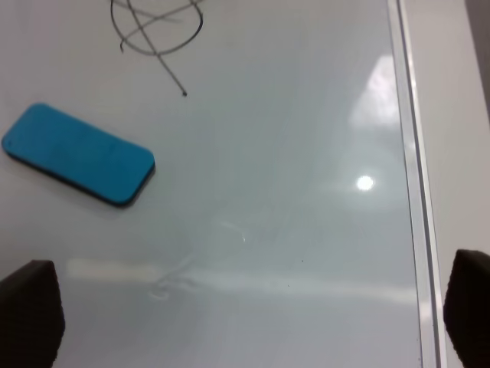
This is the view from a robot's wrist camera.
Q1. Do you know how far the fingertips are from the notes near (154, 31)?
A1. Around 37.0 centimetres.

